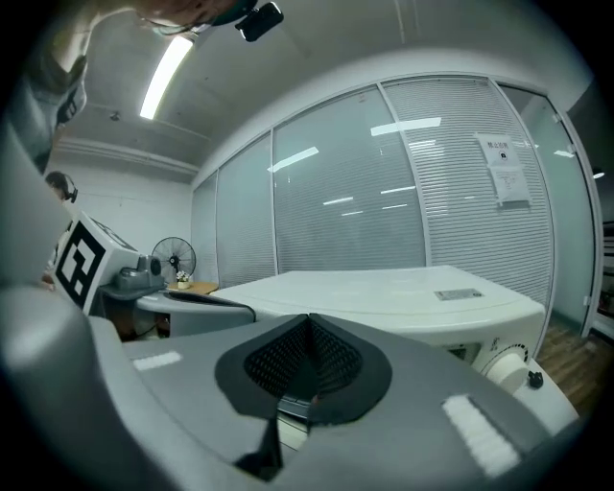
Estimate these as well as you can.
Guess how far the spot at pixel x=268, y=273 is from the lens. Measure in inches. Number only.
49.4

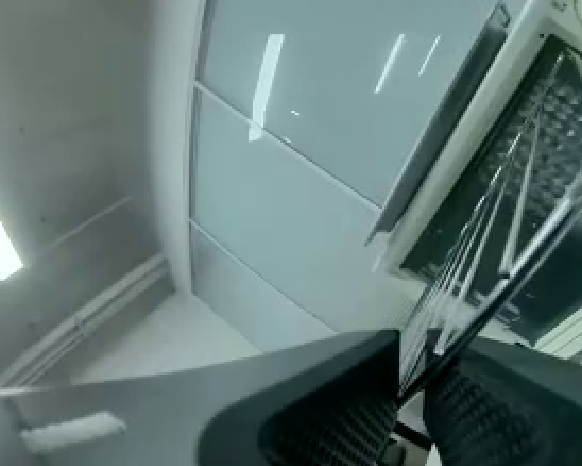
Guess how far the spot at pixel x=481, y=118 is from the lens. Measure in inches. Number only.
8.7

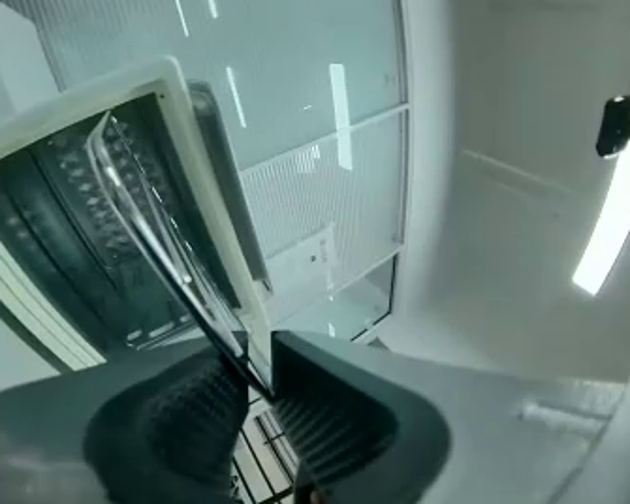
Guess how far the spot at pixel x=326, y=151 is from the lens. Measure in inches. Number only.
52.0

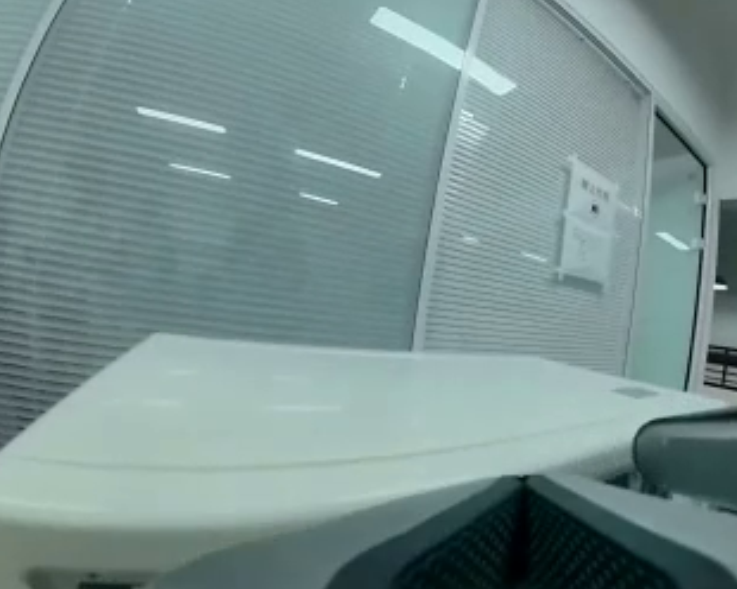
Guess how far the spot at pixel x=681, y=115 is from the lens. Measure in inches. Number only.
52.5

